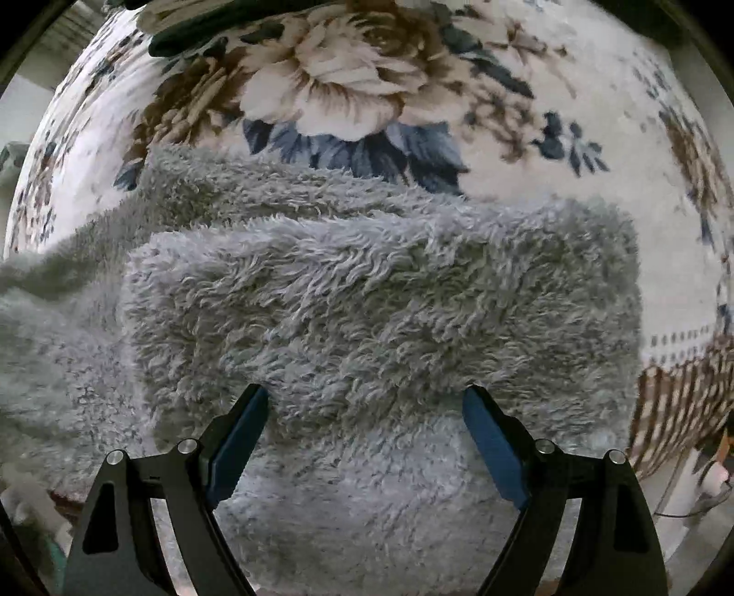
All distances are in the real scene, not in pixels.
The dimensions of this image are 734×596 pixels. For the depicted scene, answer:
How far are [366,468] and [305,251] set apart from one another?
9.6 cm

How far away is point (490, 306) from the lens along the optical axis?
4.32 inches

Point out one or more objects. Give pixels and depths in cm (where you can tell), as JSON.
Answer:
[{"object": "fluffy grey pants", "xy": [367, 298], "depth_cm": 10.7}, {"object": "floral bedspread", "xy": [551, 151]}]

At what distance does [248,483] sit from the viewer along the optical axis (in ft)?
0.358

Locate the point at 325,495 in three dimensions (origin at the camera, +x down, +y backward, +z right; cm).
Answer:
(8.5, -11.0, -1.8)

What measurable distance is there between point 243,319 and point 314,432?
0.057 m

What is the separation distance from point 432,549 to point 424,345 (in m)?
0.104

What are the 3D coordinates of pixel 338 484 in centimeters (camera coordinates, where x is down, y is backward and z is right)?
(7.9, -11.2, -1.2)

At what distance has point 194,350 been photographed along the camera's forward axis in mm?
107

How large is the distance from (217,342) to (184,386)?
0.028 m

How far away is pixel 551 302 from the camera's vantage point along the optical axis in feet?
0.364

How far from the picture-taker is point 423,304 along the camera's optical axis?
0.109 meters

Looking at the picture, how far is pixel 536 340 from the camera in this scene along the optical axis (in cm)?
11.2

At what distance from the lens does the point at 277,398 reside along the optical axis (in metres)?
0.110

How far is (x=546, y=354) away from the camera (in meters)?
0.112
